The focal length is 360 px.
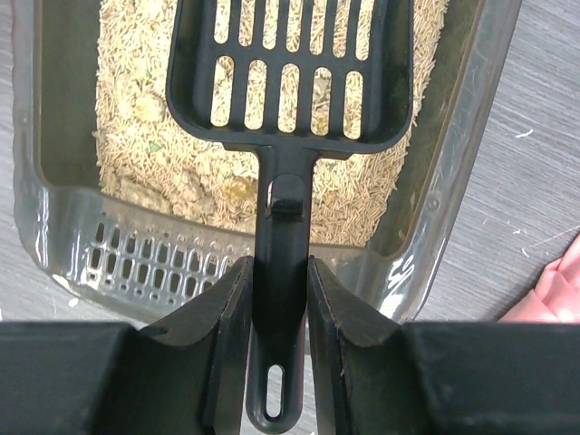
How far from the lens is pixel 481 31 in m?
0.159

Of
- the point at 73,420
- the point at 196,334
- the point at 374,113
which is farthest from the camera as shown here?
the point at 374,113

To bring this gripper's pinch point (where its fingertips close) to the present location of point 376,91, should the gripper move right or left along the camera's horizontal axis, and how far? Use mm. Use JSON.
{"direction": "right", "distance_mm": 45}

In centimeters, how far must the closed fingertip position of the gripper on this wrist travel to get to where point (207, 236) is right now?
7.6

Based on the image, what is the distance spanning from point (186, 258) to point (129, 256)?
1.37 inches

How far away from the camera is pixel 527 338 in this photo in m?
0.033

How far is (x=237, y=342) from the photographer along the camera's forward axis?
95 millimetres

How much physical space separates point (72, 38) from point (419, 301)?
265 millimetres

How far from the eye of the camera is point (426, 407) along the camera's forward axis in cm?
3.2

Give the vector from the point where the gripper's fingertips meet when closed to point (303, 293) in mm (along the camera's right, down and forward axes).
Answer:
(9, 10, -11)

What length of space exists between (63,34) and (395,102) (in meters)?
0.198

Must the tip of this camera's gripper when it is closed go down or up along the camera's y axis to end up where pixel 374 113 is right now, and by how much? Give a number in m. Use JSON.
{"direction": "up", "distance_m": 0.068}

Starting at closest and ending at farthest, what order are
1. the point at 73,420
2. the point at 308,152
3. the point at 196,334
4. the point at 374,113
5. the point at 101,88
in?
1. the point at 73,420
2. the point at 196,334
3. the point at 308,152
4. the point at 374,113
5. the point at 101,88

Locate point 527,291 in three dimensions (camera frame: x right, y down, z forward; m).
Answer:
(0.191, 0.055, 0.277)

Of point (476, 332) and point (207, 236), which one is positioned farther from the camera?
point (207, 236)

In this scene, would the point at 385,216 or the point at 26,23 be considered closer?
the point at 26,23

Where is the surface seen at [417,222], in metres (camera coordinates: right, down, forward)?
(0.068, 0.000, 0.184)

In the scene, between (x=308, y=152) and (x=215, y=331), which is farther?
(x=308, y=152)

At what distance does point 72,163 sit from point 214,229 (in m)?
0.111

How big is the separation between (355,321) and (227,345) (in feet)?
0.096

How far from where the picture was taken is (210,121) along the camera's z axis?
154 millimetres

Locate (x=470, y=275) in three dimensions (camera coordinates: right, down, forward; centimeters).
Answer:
(14.5, 4.2, 27.7)

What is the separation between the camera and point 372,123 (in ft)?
0.540

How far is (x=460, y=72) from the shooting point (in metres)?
0.167

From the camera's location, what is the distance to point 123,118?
0.829 ft

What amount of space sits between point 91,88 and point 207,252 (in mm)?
147

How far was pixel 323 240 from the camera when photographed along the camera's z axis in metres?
0.272
